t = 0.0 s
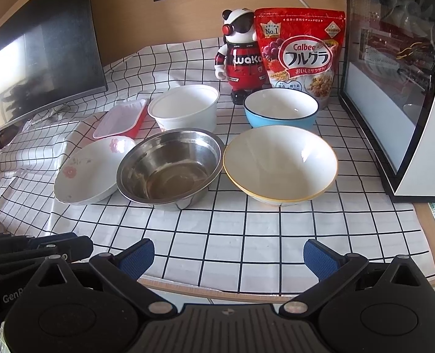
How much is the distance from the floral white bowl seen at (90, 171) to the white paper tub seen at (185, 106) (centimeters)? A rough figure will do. Roughly 25 cm in a straight line.
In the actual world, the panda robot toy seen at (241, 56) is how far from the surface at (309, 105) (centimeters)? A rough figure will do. I'd say 20 cm.
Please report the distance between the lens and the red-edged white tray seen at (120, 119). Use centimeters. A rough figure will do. That's 58 cm.
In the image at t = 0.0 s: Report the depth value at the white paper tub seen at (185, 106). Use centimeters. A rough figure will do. Close to 50 cm.
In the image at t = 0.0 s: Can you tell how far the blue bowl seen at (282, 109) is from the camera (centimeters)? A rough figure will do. About 44 cm from the camera.
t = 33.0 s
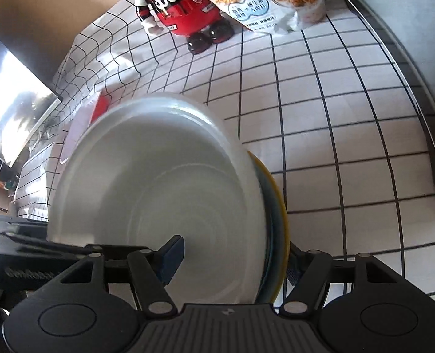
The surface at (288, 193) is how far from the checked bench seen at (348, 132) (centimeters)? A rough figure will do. Straight line: 8 cm.
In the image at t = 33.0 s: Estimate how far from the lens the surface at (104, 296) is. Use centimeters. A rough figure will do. I'd say 6 cm.
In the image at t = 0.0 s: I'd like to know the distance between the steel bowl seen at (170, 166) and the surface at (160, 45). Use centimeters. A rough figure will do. It's about 39 cm.
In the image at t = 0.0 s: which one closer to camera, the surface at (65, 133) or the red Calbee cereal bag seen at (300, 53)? The red Calbee cereal bag seen at (300, 53), I think.
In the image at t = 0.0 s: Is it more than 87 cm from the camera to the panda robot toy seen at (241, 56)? No
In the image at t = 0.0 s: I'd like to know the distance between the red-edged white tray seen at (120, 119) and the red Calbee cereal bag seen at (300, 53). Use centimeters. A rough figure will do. About 49 cm.
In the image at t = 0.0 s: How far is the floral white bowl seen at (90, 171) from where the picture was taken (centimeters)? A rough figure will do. Around 43 cm.
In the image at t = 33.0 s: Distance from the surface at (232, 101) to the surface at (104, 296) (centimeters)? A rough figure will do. I get 26 cm.
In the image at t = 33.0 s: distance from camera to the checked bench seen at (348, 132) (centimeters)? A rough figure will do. Roughly 18 cm.
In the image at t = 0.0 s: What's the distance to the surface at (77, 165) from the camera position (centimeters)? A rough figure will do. 43 cm or so.
